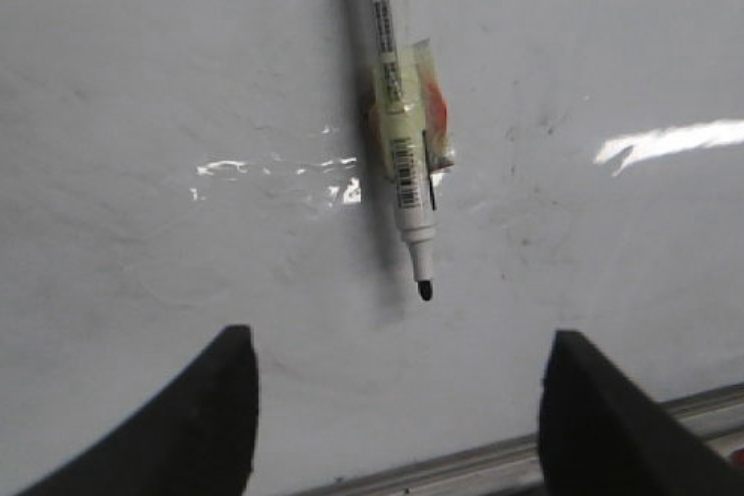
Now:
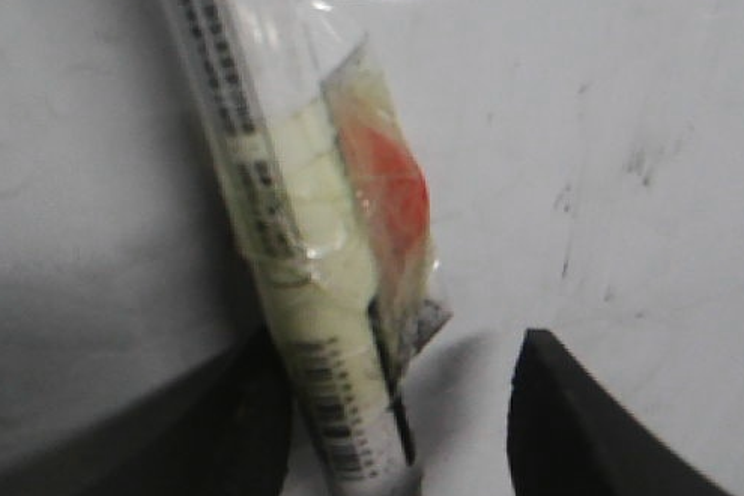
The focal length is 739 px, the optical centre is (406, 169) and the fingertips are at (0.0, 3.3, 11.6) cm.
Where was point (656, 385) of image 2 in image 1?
[567, 245]
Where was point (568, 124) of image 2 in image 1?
[510, 97]
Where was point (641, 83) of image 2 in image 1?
[543, 82]
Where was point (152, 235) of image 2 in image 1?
[336, 118]
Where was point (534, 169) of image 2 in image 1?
[494, 117]
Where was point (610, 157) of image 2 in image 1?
[531, 117]
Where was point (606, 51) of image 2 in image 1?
[524, 66]
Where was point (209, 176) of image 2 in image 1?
[359, 91]
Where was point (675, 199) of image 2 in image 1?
[567, 142]
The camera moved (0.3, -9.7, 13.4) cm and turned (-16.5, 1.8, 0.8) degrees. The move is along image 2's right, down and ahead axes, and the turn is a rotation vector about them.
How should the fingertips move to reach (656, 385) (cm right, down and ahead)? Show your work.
Same point in image 1: (567, 245)
Lens distortion: small
With the camera's turn undone = (567, 245) rotated by (16.5, -1.8, -0.8) degrees = (544, 28)
Shift in y = 28 − 385 = -357 px
Pixels from centre = 28 − 169 = -141 px
Depth = (focal length × move down − pixels from centre × move ahead) ÷ shift = (739 × (-9.7) − (-141) × 13.4) ÷ (-357) = (-7168.3 − (-1889.4)) ÷ (-357) = -5278.9 ÷ (-357) = 14.8 cm
Right of the camera = (x − centre x) × depth ÷ focal length = (656 − 406) × 14.8 ÷ 739 = 5.0 cm
Down from the camera = (y − centre y) × depth ÷ focal length = (385 − 169) × 14.8 ÷ 739 = 4.3 cm
From the fingertips = (right, down, depth) − fingertips = (5.0, 4.3, 14.8) − (0.0, 3.3, 11.6) = (5.0, 1.0, 3.2) cm
Would the fingertips close on that exact spot? no
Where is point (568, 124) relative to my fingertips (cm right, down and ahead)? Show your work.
Same point in image 1: (510, 97)
Lens distortion: small
With the camera's turn undone = (510, 97) rotated by (16.5, -1.8, -0.8) degrees = (490, -131)
Shift in y = -131 − 124 = -255 px
Pixels from centre = -131 − 169 = -300 px
Depth = (focal length × move down − pixels from centre × move ahead) ÷ shift = (739 × (-9.7) − (-300) × 13.4) ÷ (-255) = (-7168.3 − (-4020)) ÷ (-255) = -3148.3 ÷ (-255) = 12.3 cm
Right of the camera = (x − centre x) × depth ÷ focal length = (568 − 406) × 12.3 ÷ 739 = 2.7 cm
Down from the camera = (y − centre y) × depth ÷ focal length = (124 − 169) × 12.3 ÷ 739 = -0.7 cm
From the fingertips = (right, down, depth) − fingertips = (2.7, -0.7, 12.3) − (0.0, 3.3, 11.6) = (2.7, -4.0, 0.7) cm
Would the fingertips close on that exact spot? no
